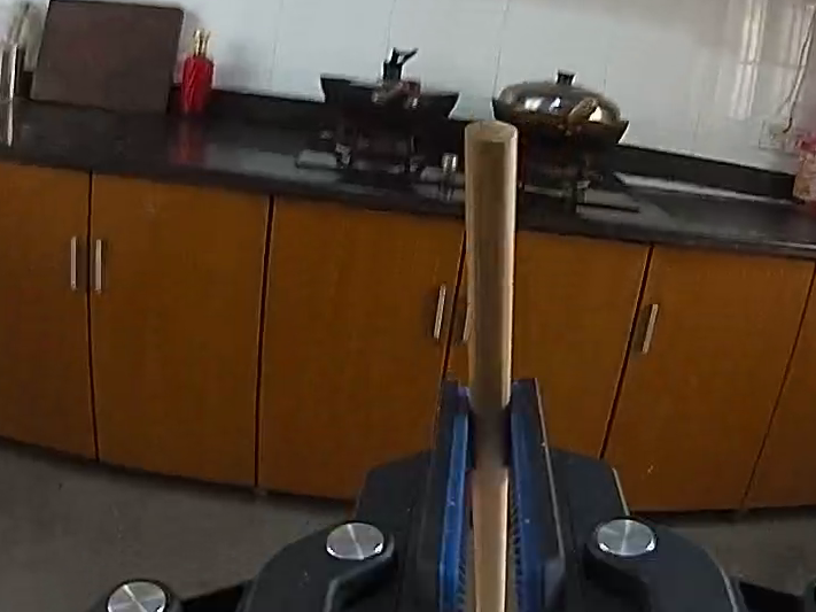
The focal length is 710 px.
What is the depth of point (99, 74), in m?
1.597
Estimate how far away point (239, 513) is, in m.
1.377
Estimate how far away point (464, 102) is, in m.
1.811
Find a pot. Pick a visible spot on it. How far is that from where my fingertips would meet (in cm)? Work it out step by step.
Where the fingertips would meet: pixel (489, 409), depth ≈ 13.1 cm
Pot: pixel (559, 107), depth ≈ 147.9 cm
Ahead = object depth - fingertip depth = 147.9 - 13.1 = 134.8 cm
Right of the fingertips ≈ 14.6 cm
Down from the fingertips ≈ -28.1 cm
Distance = √(ahead² + right² + down²) = √(134.8² + 14.6² + (-28.1)²) = 138.5 cm
